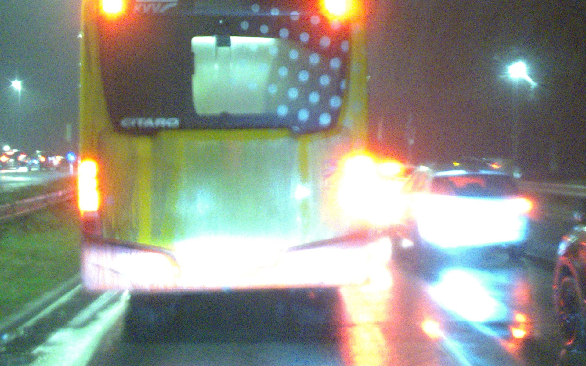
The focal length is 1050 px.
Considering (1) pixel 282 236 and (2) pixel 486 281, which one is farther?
(2) pixel 486 281

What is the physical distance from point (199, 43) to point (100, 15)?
0.86 meters

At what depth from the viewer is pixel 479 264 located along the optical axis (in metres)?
15.3

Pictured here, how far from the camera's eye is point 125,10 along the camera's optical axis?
8.84 meters

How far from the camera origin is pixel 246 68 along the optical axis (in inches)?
346

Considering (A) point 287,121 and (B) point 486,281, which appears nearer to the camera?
(A) point 287,121

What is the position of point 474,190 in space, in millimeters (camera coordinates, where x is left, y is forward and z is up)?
(-2697, 15400, -169)

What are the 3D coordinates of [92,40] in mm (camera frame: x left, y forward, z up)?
(1662, 8742, 1153)

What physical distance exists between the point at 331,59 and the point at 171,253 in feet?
6.92

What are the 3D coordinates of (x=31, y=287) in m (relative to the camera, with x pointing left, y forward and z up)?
(2.93, 11.79, -1.22)

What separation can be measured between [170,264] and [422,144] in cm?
4529

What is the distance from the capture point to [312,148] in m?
8.76

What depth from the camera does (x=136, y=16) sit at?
342 inches

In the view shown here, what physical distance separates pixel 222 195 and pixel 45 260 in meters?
6.84

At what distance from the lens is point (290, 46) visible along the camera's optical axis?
8.71 meters

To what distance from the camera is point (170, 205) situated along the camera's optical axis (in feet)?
28.7

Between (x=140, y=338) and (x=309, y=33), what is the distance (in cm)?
300

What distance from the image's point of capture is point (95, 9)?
8.77m

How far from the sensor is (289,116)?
346 inches

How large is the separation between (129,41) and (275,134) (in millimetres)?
1450

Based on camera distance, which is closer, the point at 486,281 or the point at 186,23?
the point at 186,23
